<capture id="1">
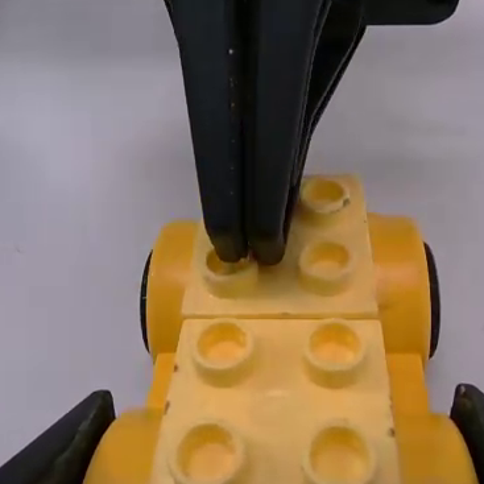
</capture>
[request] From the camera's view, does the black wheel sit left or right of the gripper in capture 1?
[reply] right
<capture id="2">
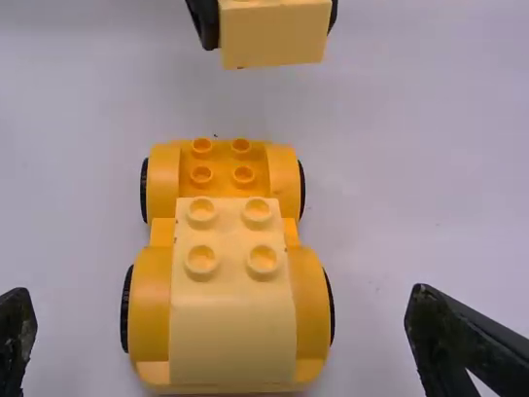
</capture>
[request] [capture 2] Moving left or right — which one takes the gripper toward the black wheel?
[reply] left
